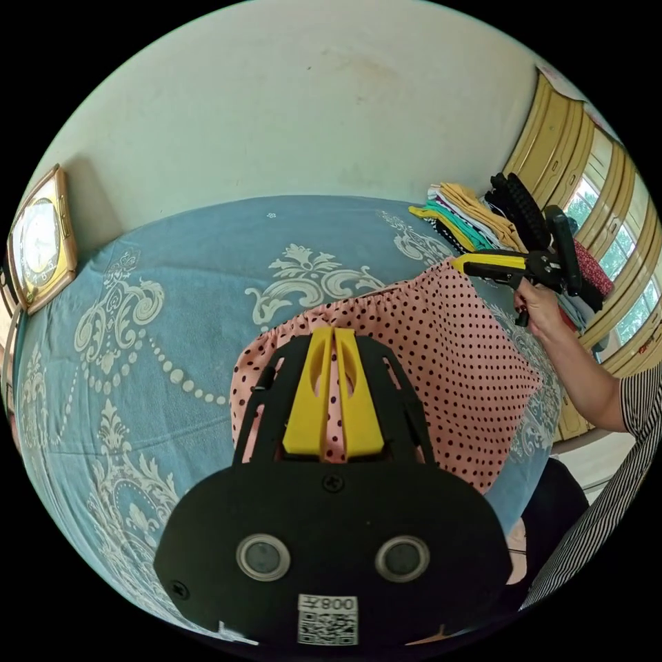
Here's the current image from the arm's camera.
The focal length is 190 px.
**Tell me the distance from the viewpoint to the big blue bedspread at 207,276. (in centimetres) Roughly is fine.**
Approximately 37 cm.

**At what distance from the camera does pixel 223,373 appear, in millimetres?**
Approximately 286 mm.

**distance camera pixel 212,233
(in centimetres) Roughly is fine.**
Approximately 45 cm.

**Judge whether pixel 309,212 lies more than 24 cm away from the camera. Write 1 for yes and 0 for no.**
1

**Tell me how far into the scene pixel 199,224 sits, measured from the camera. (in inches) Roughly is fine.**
Approximately 18 in.

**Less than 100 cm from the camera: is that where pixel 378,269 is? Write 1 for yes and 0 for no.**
1

